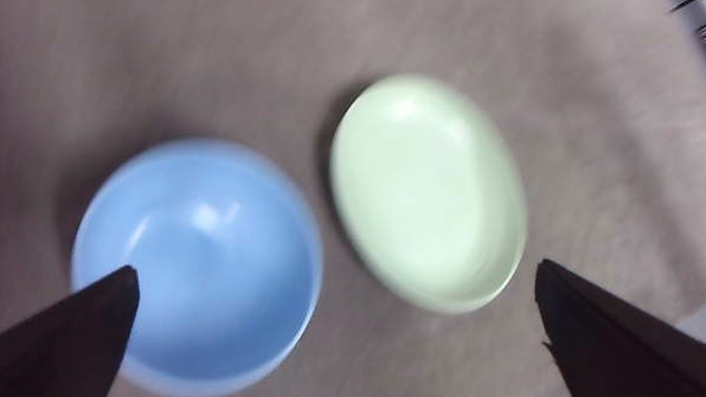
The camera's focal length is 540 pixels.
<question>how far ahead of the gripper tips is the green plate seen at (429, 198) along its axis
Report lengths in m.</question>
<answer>around 0.317 metres</answer>
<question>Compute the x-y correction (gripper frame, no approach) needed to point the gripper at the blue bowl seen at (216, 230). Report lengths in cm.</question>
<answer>8.3 centimetres to the left, 10.6 centimetres down</answer>
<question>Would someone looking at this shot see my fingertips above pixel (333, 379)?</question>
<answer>yes</answer>
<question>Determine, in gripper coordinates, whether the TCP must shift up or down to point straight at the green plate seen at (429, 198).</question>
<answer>down</answer>
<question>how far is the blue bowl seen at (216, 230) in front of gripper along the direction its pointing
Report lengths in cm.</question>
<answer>around 21.1 centimetres</answer>
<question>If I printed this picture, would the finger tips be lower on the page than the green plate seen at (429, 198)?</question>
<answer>yes</answer>
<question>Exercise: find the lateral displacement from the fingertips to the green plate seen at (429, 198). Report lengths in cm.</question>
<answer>7.7 centimetres to the right</answer>
